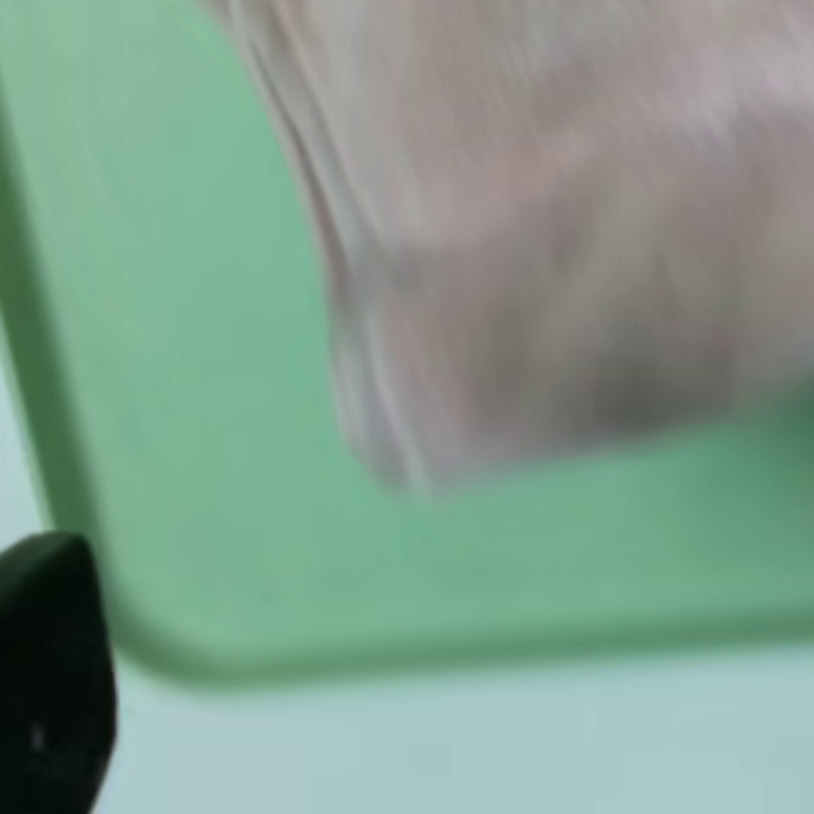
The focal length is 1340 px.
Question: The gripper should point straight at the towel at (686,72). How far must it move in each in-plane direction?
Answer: Right 0.5 inches / up 0.5 inches.

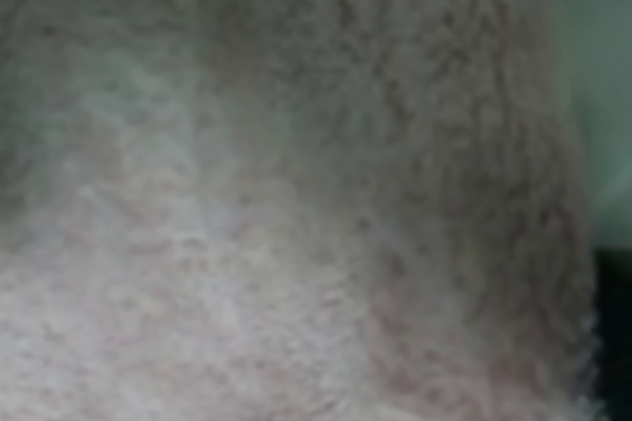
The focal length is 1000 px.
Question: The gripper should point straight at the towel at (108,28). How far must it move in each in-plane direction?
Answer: Left 0.4 inches / up 1.6 inches.

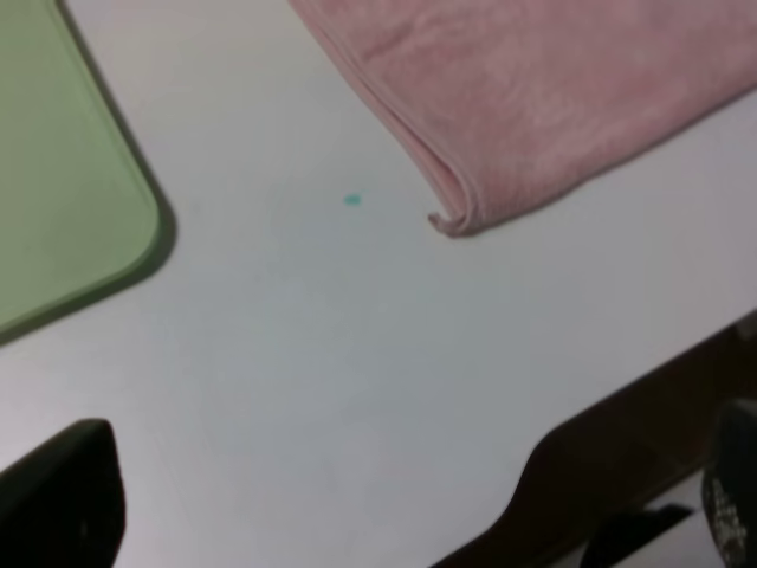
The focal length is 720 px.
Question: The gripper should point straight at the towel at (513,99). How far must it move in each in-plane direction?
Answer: Right 2.9 inches / up 0.5 inches.

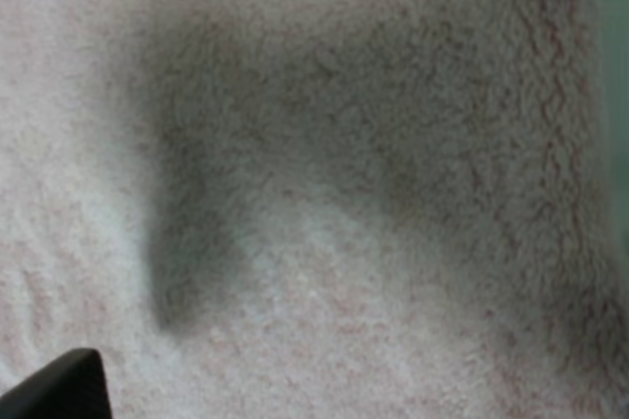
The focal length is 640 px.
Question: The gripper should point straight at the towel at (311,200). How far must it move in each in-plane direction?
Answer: Left 0.3 inches / up 1.5 inches.

